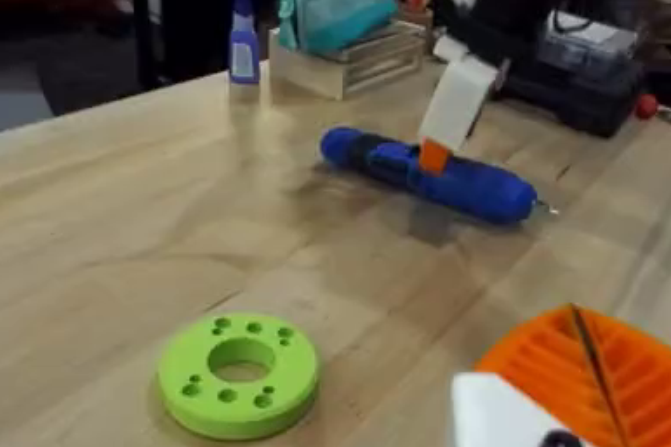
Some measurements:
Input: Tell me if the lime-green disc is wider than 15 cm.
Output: No
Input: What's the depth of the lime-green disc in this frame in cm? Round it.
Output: Approx. 33 cm
